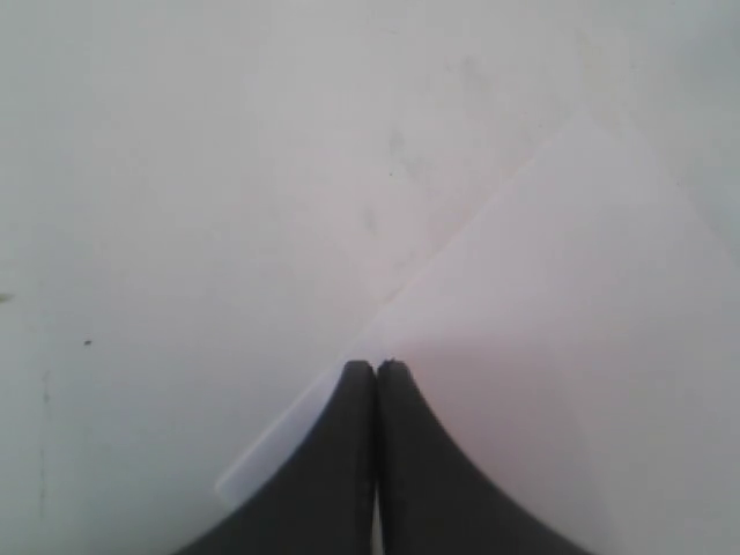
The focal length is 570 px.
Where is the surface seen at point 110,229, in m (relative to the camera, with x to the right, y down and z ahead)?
(-0.053, -0.005, 0.118)

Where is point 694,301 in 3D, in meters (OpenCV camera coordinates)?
(0.126, 0.019, 0.222)

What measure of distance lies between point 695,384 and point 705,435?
0.057 ft

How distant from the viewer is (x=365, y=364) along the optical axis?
0.364 ft

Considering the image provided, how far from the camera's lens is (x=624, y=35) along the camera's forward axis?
278mm

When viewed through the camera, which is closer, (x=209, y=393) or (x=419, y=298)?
(x=209, y=393)

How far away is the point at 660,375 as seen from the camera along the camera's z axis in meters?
0.19

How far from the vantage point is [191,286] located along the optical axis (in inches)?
4.81

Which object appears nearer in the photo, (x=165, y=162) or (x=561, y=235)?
(x=165, y=162)

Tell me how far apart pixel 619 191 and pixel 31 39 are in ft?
0.65

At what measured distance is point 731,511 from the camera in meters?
0.19

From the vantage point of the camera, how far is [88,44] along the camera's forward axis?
0.13 meters

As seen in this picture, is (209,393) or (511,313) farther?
(511,313)

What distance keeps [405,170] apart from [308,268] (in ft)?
0.16

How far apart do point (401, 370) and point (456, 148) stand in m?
0.09

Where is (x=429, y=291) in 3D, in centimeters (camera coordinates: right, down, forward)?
(1.7, 1.1, 15.6)

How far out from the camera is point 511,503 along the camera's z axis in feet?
0.23

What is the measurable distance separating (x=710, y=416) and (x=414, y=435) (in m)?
0.16

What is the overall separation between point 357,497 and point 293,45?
132 mm

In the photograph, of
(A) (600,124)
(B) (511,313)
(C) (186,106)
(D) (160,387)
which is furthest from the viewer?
(A) (600,124)

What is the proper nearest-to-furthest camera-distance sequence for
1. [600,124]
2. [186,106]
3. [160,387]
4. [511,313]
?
[160,387] → [186,106] → [511,313] → [600,124]

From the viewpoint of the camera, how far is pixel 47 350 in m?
0.10

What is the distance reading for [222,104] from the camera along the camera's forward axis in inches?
5.67
